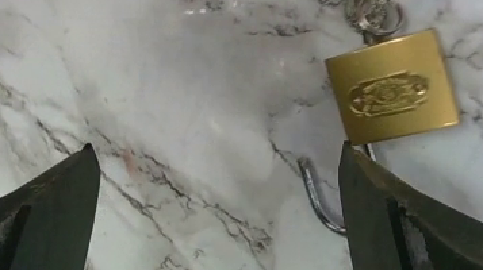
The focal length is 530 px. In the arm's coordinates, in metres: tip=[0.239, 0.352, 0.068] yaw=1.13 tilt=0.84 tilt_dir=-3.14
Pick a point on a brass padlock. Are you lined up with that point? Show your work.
Brass padlock: pixel (390, 84)
Going straight down, the gripper lands at: (287, 127)
Error right in the image ≈ 0.038 m
Error up in the image ≈ 0.019 m
Image right, in the arm's axes = (cos(yaw), sin(yaw)) = (cos(1.13), sin(1.13)) = (0.427, 0.904)
Image up, in the arm's axes = (-sin(yaw), cos(yaw)) = (-0.904, 0.427)
Move = error right · image right + error up · image up = 0.038 · (0.427, 0.904) + 0.019 · (-0.904, 0.427) = (-0.001, 0.042) m
New position = tip + move = (0.239, 0.352) + (-0.001, 0.042) = (0.238, 0.394) m
Length of the move = √((-0.001)² + 0.042²) = 0.042 m
Lined up (within 0.02 m)? 0.042 ≥ 0.02, so no
